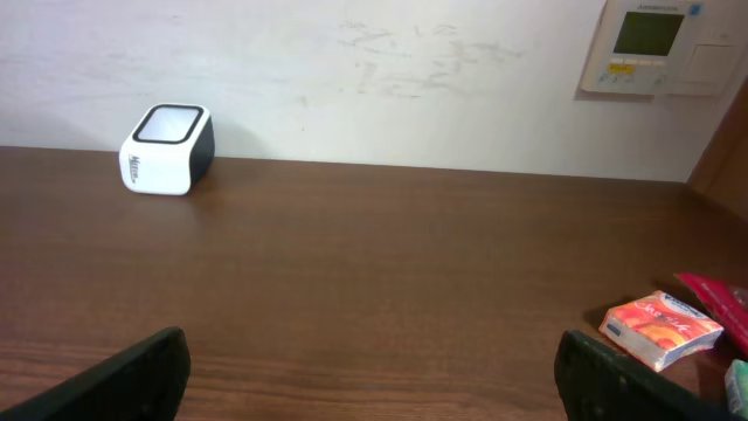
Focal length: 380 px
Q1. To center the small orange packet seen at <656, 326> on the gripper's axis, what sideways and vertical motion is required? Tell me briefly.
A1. Move 9.3 inches to the right and 5.8 inches down.

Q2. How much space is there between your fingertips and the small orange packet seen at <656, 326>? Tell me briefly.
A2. The small orange packet seen at <656, 326> is 12.9 inches away.

